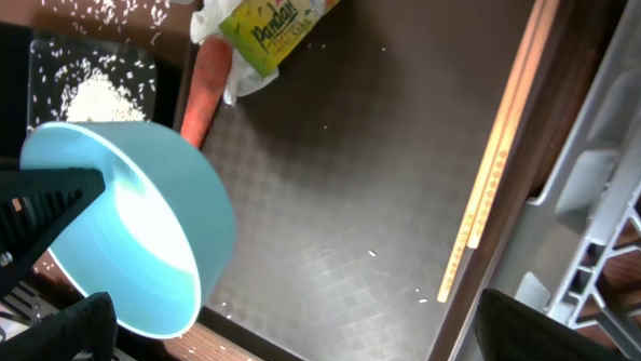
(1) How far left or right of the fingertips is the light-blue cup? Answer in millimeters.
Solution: 106 millimetres to the left.
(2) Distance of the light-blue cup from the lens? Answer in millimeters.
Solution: Roughly 238 millimetres from the viewpoint.
